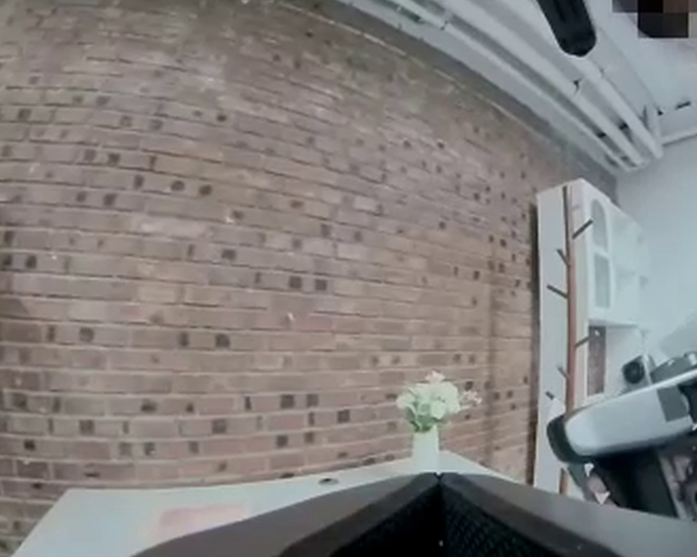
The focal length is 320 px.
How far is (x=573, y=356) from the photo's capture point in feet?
2.795

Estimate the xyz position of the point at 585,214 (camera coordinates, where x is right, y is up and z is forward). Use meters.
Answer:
(1.026, 0.319, 1.160)

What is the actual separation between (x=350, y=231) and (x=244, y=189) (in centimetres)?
35.3

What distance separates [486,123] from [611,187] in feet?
4.862

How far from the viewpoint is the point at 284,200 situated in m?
1.020

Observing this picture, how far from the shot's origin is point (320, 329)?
39.40 inches

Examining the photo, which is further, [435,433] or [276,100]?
[276,100]

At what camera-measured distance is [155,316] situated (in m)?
0.843

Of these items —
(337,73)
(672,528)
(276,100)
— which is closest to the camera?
(672,528)

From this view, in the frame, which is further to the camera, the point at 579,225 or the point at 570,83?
the point at 570,83

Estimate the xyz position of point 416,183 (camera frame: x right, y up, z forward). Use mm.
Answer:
(250, 375, 1215)

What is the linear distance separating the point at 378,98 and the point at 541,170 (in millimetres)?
1030

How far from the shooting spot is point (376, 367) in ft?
3.427

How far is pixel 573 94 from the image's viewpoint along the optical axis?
1370mm

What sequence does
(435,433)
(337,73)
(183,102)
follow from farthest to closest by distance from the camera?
(337,73), (183,102), (435,433)

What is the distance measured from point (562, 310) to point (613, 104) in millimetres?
1305

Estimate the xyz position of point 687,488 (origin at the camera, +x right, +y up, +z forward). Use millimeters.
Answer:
(178, -114, 87)

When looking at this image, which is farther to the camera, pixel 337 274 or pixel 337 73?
pixel 337 73

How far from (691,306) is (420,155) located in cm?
194.6

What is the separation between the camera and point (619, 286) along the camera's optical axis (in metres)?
1.231

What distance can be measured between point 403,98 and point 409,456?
141.5cm

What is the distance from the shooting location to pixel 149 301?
84.4cm

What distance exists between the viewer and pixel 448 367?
45.19 inches
